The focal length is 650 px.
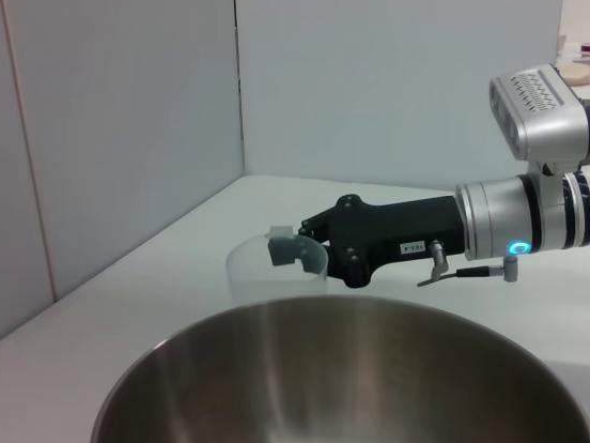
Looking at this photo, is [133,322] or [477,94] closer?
[133,322]

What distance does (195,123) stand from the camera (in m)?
0.768

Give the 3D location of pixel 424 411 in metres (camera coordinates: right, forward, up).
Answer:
(0.075, 0.378, -0.110)

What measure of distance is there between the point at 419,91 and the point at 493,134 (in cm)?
10.3

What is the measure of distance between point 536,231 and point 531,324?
0.124 m

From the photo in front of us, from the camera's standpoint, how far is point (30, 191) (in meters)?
0.534

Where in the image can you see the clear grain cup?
(269, 279)

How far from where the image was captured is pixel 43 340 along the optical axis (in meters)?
0.524

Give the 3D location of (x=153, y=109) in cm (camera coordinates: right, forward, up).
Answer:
(-14.8, 68.3, 11.7)

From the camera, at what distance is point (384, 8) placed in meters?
0.777

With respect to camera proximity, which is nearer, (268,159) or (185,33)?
(185,33)

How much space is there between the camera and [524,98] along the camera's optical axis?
0.392 metres

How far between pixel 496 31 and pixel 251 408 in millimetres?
554

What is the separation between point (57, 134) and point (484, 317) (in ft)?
1.274

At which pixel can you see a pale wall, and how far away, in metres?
[386, 79], 0.808 metres

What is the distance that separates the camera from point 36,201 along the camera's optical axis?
21.35 inches

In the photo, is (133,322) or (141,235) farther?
(141,235)

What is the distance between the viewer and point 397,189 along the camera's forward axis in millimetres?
840

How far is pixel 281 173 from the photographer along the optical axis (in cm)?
90.1
